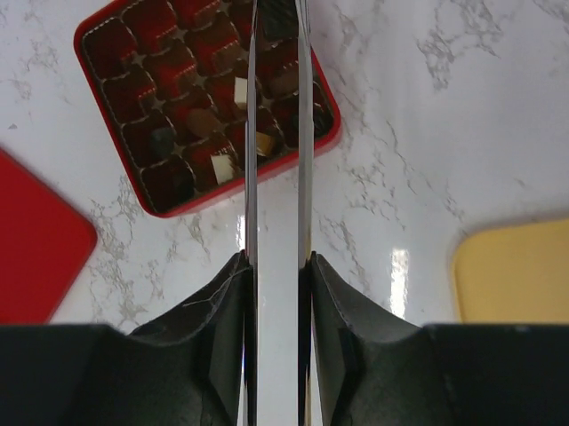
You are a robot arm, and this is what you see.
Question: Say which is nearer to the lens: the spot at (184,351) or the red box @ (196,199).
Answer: the spot at (184,351)

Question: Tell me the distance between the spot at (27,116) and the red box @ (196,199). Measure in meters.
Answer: 0.251 meters

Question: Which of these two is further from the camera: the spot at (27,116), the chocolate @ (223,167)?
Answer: the spot at (27,116)

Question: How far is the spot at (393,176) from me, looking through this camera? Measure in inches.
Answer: 12.2 inches

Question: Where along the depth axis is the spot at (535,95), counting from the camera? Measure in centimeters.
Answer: 28.3 centimeters

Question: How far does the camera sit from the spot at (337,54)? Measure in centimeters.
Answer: 31.1 centimeters

